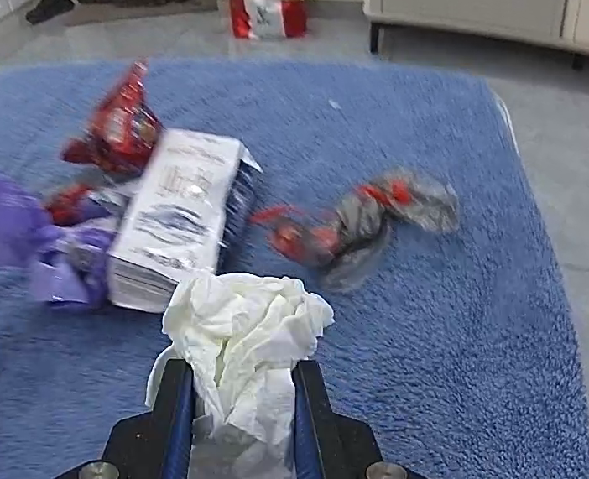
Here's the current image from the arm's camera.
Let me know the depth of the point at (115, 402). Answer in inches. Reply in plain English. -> The depth of the point at (115, 402) is 9.0 in.
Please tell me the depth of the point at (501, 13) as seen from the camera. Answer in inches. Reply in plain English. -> In camera coordinates, the point at (501, 13) has a depth of 55.5 in.
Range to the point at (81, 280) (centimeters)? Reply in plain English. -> From where the picture was taken, the point at (81, 280) is about 24.3 cm away.
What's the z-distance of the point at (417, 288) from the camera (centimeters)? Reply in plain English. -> In this image, the depth of the point at (417, 288) is roughly 27.3 cm.
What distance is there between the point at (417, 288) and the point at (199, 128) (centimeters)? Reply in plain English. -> The estimated distance from the point at (199, 128) to the point at (417, 288) is 22.0 cm.
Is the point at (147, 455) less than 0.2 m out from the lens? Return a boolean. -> true
